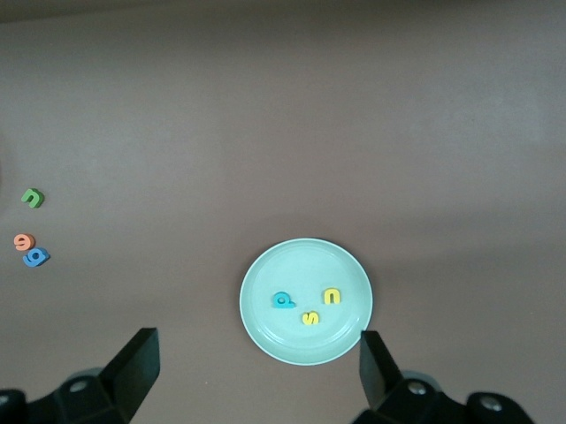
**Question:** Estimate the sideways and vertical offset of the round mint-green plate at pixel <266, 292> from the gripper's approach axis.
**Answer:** left 1.5 centimeters / down 10.4 centimeters

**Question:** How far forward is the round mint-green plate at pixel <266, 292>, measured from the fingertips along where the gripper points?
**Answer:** approx. 35.4 centimeters

